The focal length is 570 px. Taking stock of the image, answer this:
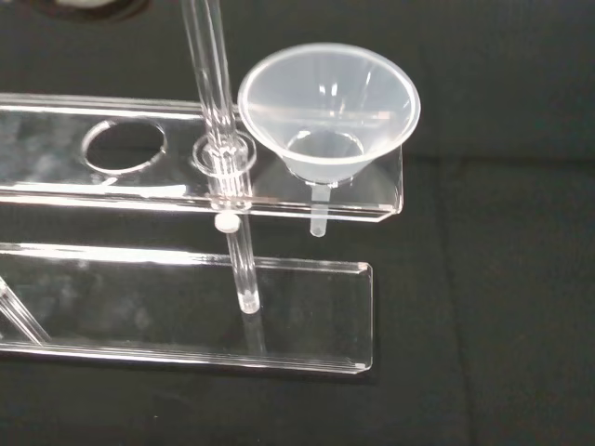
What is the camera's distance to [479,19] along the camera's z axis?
715 mm

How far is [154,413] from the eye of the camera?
1.353ft

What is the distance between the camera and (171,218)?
52.2 cm

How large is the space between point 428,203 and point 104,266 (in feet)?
0.97

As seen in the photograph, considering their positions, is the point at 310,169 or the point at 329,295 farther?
the point at 329,295

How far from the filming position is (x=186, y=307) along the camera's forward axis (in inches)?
18.25

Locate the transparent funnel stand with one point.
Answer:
[112,195]

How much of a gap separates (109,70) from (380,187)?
1.526 feet

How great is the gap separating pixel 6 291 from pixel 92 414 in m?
0.14

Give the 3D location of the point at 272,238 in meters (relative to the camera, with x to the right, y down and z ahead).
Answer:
(-0.025, 0.013, 0.508)

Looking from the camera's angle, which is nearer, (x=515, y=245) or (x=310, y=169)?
(x=310, y=169)

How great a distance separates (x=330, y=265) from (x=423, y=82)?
0.893 ft

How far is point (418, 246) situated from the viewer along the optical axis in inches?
19.77

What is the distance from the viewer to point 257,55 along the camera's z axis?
0.67m

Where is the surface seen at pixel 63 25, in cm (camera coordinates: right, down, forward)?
(-29.1, -24.5, 70.6)

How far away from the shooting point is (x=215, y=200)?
0.987 ft

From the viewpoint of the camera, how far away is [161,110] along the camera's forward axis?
1.119ft

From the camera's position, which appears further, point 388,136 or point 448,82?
point 448,82
